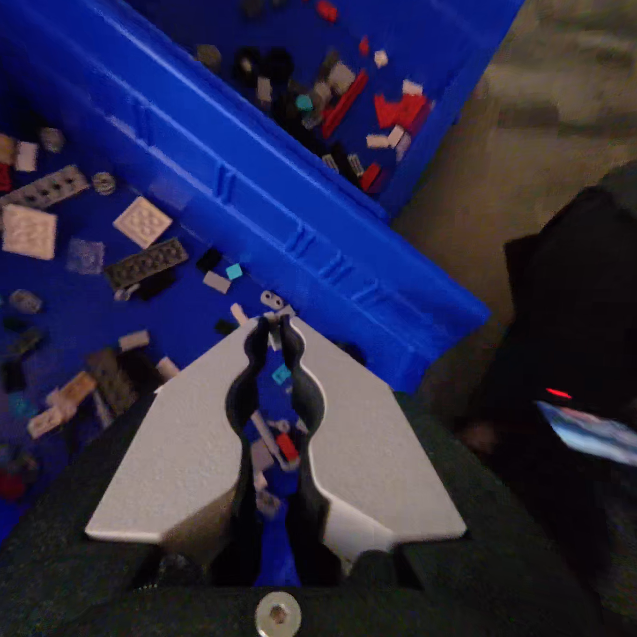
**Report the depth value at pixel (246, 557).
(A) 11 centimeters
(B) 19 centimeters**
(B)

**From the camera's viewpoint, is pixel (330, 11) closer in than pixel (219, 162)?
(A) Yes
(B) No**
(B)

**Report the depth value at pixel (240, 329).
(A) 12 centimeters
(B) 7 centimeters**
(A)

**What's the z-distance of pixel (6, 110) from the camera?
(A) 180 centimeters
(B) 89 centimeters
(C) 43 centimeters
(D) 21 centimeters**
(D)

